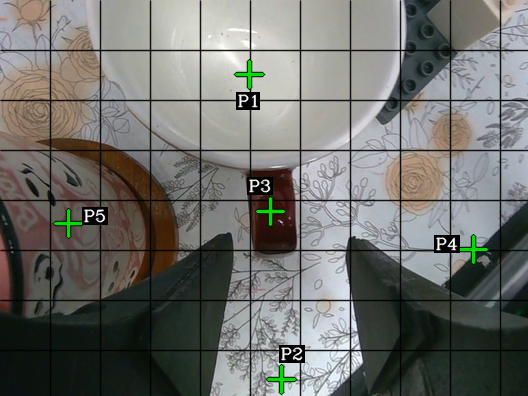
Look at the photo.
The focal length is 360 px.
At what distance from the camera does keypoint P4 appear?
222 mm
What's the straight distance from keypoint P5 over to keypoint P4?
228 mm
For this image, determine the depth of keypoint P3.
132 mm
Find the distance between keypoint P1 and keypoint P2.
178 mm
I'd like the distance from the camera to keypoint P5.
105 mm
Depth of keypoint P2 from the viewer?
211 mm
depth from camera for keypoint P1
196 mm
